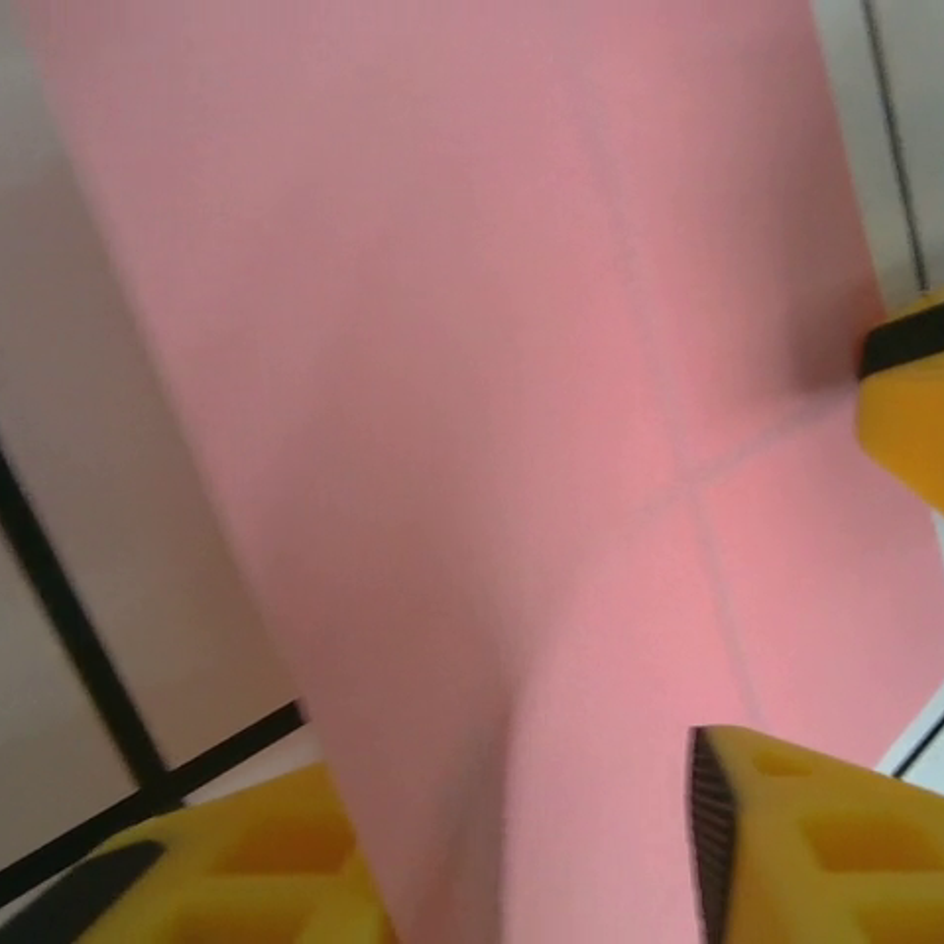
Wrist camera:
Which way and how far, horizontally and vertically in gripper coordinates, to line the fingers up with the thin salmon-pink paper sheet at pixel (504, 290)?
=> Go 13 mm to the left and 43 mm up.
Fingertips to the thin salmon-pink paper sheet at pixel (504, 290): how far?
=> Estimated at 74 mm.
